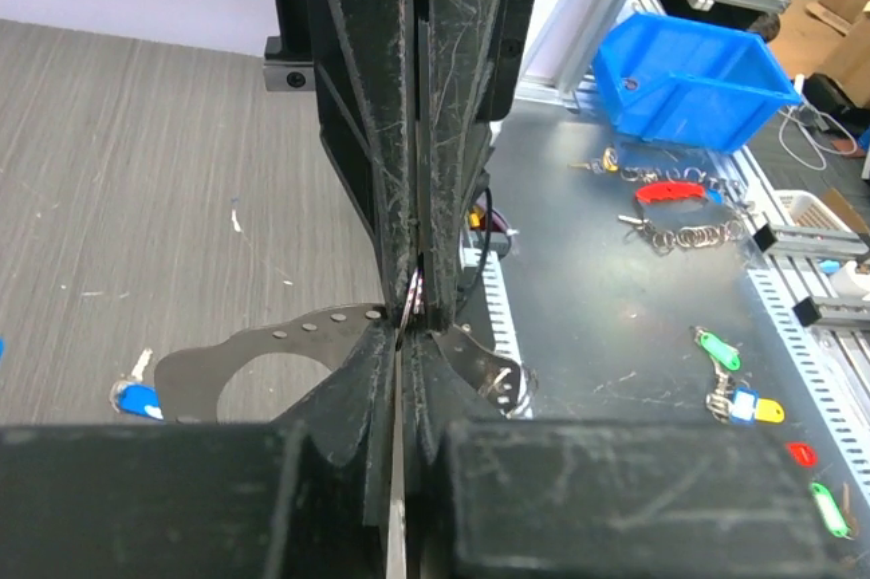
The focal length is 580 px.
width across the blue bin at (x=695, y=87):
18.2 cm
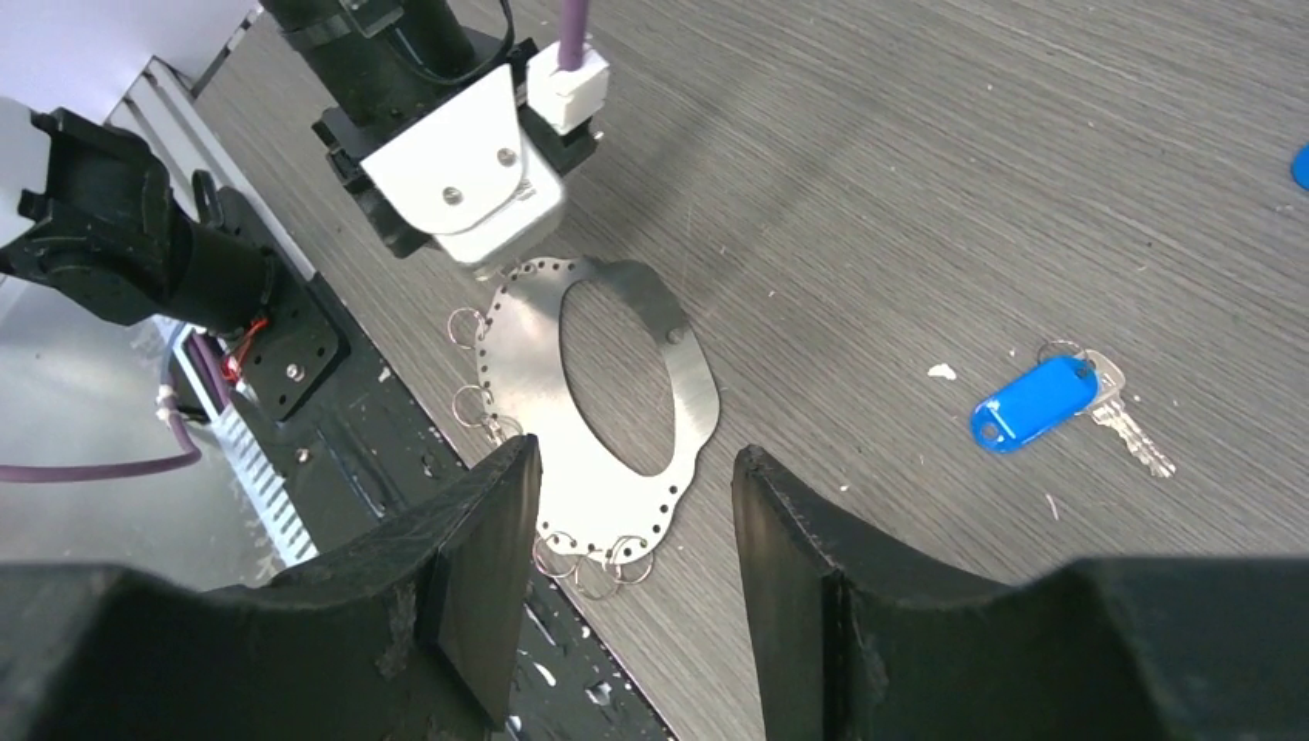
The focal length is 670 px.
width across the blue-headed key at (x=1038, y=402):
2.2 cm
